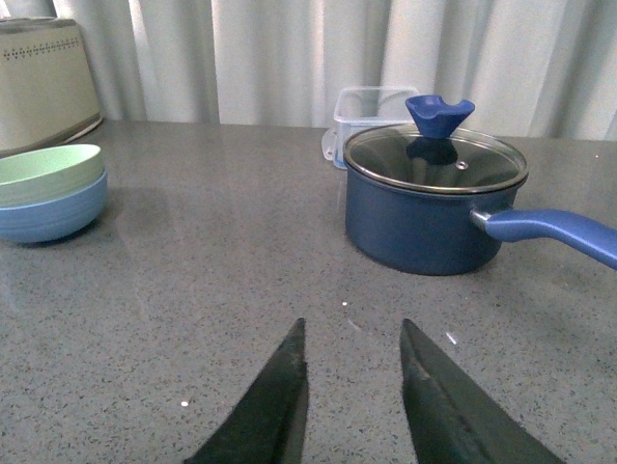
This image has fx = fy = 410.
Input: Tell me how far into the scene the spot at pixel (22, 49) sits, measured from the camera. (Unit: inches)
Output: 23.9 inches.
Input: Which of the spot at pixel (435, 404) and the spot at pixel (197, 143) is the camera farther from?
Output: The spot at pixel (197, 143).
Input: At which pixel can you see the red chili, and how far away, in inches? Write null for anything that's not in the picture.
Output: null
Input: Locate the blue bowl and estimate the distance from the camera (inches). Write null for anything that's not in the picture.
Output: (41, 212), 15.2 inches
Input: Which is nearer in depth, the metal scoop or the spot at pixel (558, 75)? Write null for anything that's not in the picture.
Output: null
